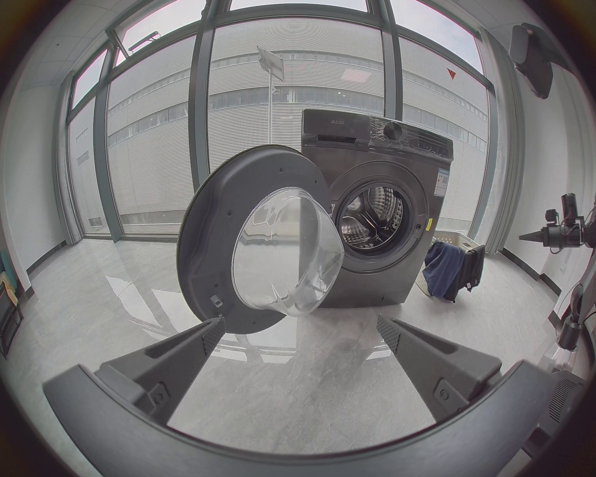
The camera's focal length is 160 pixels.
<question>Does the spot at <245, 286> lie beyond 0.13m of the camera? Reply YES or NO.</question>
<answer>YES</answer>
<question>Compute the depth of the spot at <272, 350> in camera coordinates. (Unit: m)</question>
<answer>It's about 0.571m away.</answer>
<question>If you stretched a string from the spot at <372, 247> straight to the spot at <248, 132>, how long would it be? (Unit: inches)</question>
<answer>Best guess: 46.0in.</answer>
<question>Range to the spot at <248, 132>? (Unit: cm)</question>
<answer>About 106.1cm.</answer>
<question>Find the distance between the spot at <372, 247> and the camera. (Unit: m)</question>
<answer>The camera is 0.671m from the spot at <372, 247>.</answer>
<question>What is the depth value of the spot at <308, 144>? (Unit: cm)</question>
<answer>Maybe 45.9cm.</answer>
